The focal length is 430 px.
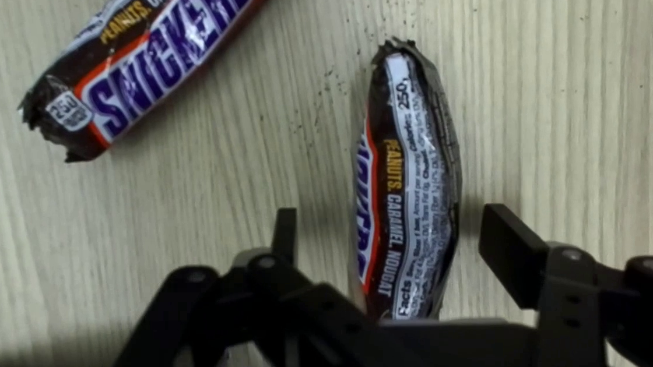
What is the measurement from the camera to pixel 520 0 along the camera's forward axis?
164 mm

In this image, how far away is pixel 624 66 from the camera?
0.169 metres

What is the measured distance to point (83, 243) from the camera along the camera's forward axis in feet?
0.569

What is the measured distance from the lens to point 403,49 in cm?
14.2

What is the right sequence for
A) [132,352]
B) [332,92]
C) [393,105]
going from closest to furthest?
[132,352]
[393,105]
[332,92]

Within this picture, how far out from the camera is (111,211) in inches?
6.77

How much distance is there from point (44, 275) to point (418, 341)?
0.163 m

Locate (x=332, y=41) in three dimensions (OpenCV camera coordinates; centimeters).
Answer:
(0.2, -5.5, 16.4)

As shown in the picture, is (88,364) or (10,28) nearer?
(10,28)

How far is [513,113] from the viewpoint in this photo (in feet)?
0.560

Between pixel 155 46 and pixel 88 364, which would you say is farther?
pixel 88 364

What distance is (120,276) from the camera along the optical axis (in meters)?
0.176

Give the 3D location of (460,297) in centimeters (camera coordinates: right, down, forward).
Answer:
(5.7, 4.8, 18.2)

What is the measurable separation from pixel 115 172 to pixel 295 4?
0.098 meters

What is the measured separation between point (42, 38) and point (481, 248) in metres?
0.187

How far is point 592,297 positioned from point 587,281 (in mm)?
15

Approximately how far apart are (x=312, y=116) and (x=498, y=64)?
2.95 inches

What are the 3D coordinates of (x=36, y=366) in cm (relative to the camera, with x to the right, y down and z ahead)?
(-12.6, 7.9, 18.1)

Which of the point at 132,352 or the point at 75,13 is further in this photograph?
the point at 75,13

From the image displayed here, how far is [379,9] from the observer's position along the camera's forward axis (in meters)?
0.163

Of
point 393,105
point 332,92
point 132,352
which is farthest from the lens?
point 332,92

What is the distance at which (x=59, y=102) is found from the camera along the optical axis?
138 mm

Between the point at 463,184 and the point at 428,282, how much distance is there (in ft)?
0.149
